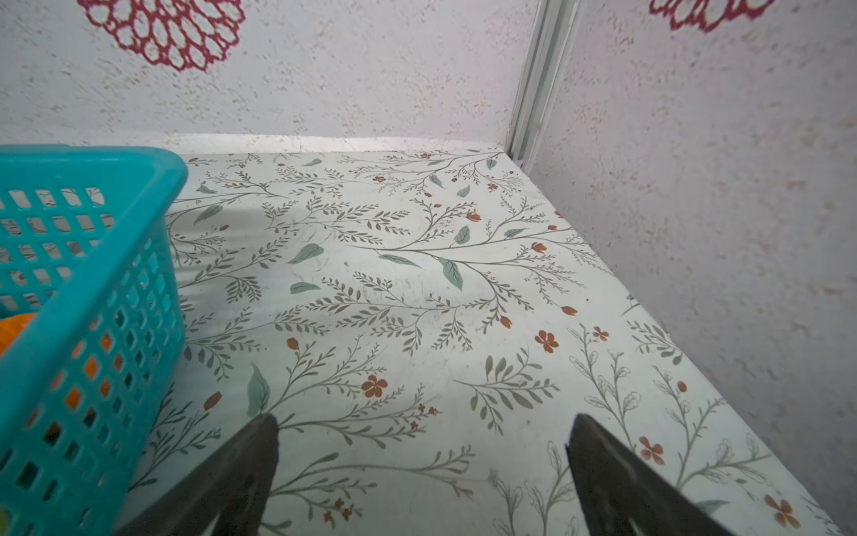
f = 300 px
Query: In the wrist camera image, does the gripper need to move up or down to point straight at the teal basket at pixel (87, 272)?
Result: Up.
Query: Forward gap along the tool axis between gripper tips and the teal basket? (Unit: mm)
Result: Around 23 millimetres.
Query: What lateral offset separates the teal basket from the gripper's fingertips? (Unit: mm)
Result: 106 millimetres to the left.
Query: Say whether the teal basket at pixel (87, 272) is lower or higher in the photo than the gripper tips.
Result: Higher.
